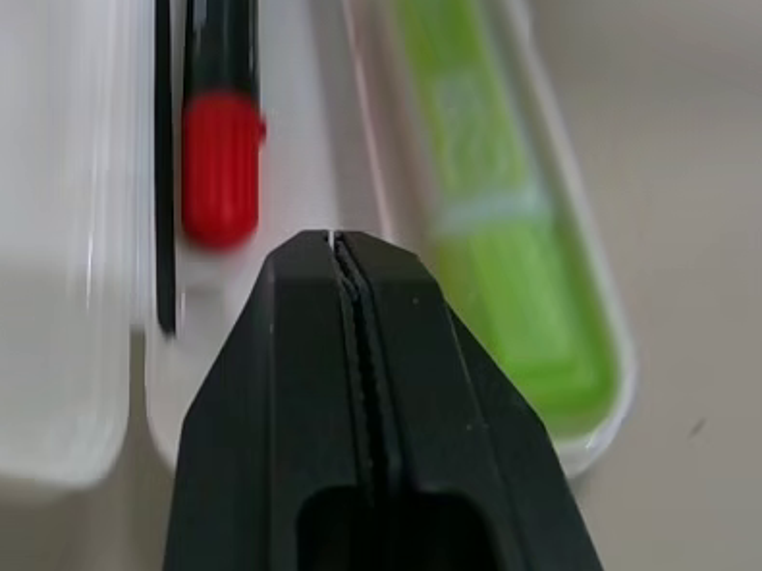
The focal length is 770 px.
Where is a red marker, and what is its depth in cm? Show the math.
Location: (224, 124)
Edge pixels: (186, 49), (257, 49)
Size in pixels = 257 - 186 = 71 px
Real size ≈ 1.6 cm
Distance from the camera = focal length · real size / size in pixels = 770 · 1.6 / 71 = 17.4 cm
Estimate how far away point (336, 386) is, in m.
0.065
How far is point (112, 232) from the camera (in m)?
0.150
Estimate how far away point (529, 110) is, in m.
0.166
